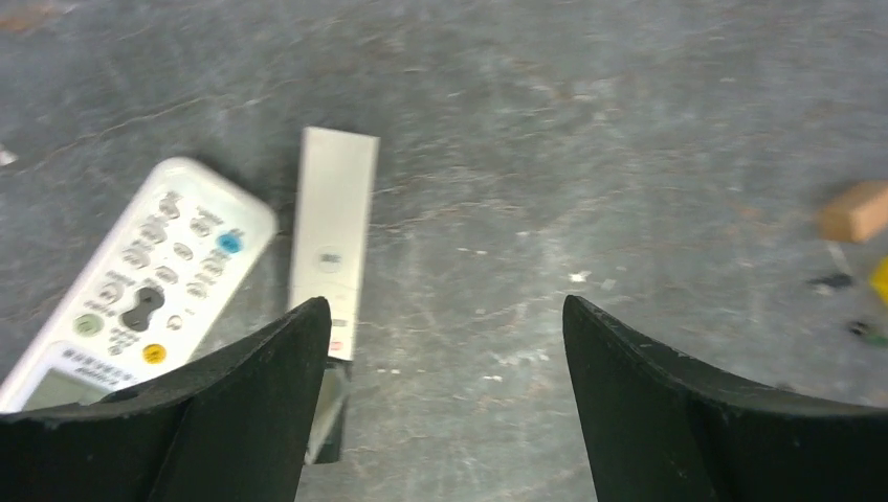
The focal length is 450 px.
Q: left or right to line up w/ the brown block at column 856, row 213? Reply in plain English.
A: With respect to the fingers, the brown block at column 856, row 213 is located on the right.
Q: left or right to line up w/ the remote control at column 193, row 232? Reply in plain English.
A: With respect to the fingers, the remote control at column 193, row 232 is located on the left.
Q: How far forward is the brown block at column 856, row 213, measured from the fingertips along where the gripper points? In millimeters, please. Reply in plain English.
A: To be level with the brown block at column 856, row 213, the gripper must still advance 131 millimeters.
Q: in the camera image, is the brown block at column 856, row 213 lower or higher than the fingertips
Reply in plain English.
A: In the camera image, the brown block at column 856, row 213 appears higher than the fingertips.
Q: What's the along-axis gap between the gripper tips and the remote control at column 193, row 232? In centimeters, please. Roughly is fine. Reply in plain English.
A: In the pointing direction, the distance still to close between the jaws and the remote control at column 193, row 232 is 4 centimeters.
